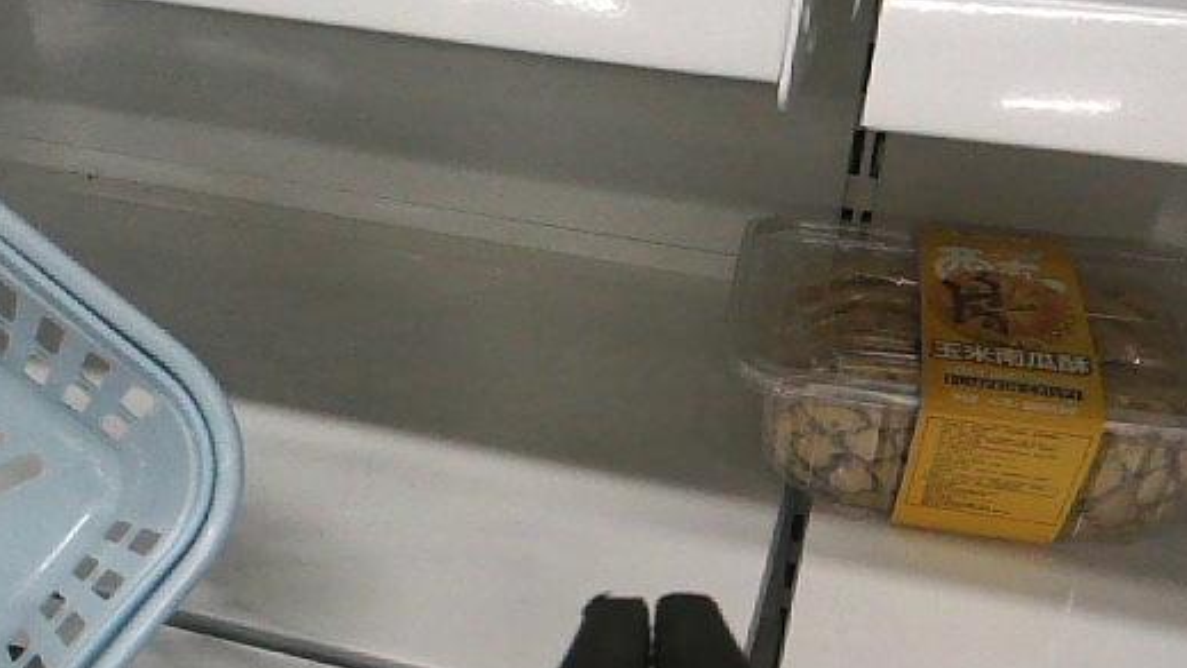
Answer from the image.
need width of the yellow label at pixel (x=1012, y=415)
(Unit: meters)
0.071 meters.
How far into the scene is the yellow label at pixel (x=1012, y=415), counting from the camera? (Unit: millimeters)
462 millimeters.
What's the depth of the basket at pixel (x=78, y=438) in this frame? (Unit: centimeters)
38.3 centimeters.
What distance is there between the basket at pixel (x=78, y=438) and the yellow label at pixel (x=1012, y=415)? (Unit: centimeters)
34.8 centimeters.
